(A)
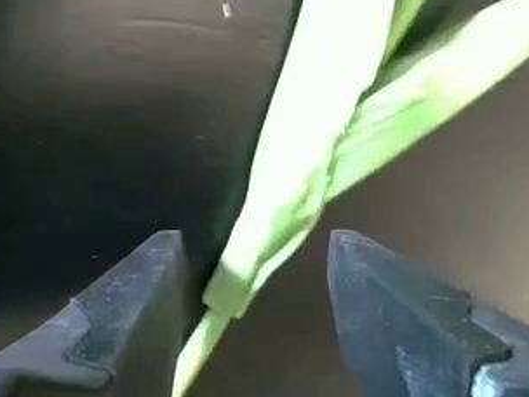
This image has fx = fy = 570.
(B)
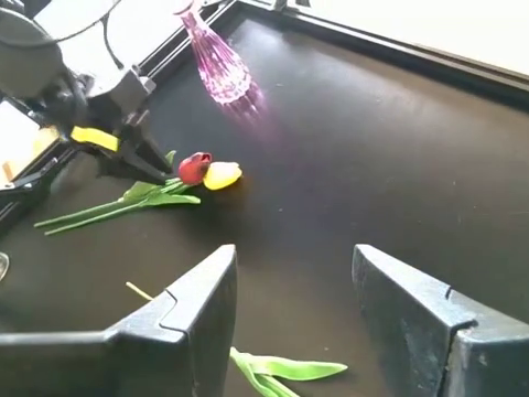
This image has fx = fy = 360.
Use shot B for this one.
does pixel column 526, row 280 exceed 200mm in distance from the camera Yes.
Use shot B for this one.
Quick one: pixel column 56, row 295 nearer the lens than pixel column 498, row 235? No.
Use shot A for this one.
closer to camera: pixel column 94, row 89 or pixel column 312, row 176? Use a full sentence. Out of pixel column 94, row 89 and pixel column 312, row 176, closest to the camera is pixel column 94, row 89.
